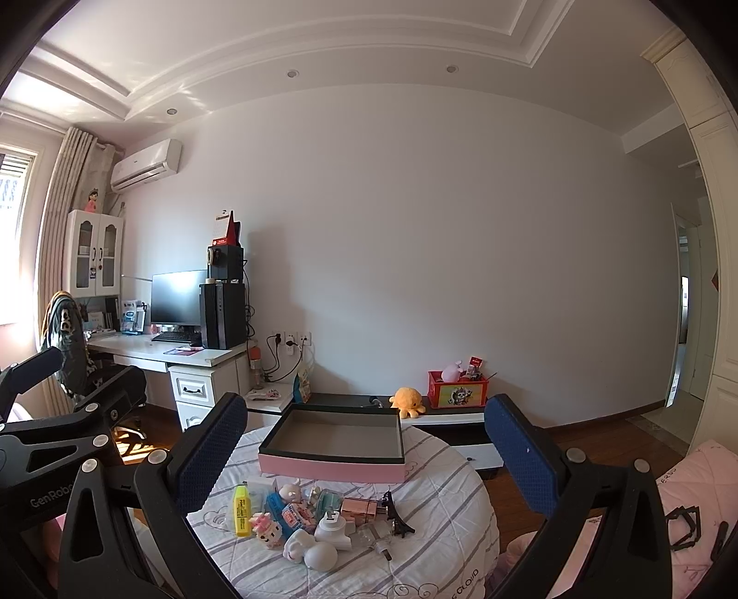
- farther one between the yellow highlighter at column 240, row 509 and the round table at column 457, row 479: round table
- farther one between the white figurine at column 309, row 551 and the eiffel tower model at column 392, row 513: eiffel tower model
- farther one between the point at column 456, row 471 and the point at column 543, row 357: point at column 543, row 357
